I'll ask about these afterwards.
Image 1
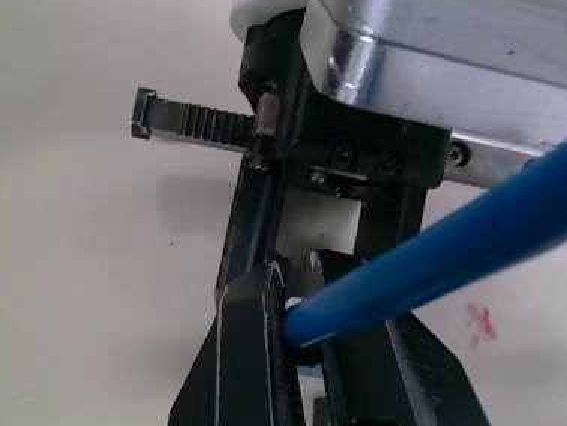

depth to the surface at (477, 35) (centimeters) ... 7.8
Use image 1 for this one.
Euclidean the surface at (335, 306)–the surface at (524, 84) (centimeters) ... 4.0
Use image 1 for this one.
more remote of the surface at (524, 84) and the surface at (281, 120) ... surface at (281, 120)
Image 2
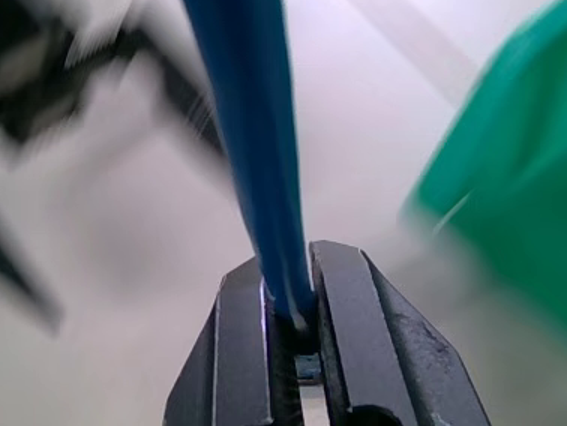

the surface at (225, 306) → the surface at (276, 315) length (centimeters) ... 0.7
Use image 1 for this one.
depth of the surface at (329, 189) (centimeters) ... 14.6
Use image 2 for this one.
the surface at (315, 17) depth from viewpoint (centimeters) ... 30.7
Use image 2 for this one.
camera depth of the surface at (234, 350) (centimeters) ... 7.3
